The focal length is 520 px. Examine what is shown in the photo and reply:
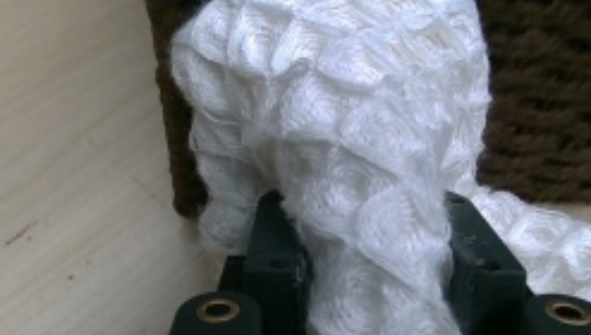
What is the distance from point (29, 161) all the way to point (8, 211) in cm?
2.2

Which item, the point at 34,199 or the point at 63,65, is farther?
the point at 63,65

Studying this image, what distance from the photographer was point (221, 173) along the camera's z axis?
0.101 m

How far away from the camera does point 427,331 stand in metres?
0.072

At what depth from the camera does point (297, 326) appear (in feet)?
0.251

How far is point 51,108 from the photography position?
0.221 meters

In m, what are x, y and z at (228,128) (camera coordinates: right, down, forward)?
(-0.012, -0.007, 0.095)

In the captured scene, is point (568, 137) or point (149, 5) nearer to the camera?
point (149, 5)

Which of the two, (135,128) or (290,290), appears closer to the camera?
(290,290)

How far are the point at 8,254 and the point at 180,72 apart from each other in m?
0.131

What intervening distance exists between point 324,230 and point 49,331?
13.5 centimetres

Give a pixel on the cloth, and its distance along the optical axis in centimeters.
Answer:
(348,147), 7.7 centimeters

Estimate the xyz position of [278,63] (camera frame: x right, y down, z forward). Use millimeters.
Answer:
(-3, -17, 84)

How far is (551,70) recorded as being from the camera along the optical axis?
0.485ft

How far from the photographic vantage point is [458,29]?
9.0 cm

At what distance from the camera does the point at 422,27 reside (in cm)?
8.8

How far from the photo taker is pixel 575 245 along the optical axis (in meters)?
0.094
